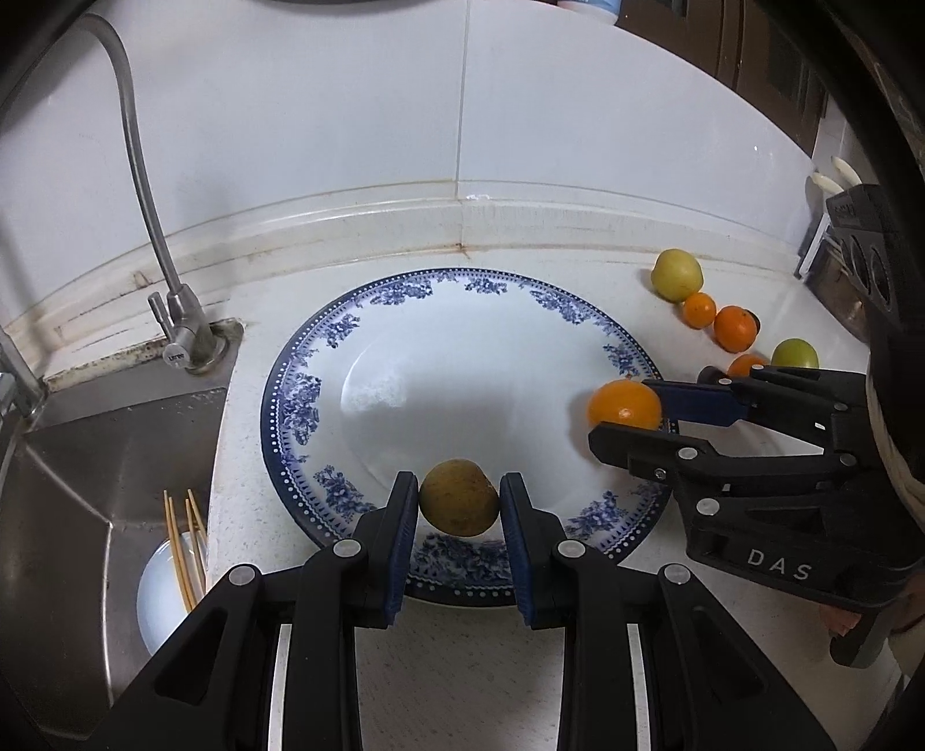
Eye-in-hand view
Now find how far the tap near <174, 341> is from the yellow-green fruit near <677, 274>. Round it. 38 centimeters
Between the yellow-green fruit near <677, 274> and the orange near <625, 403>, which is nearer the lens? The orange
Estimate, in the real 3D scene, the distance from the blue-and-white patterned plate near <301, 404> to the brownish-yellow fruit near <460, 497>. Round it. 10 centimeters
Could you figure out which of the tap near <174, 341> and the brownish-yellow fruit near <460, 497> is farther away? The tap
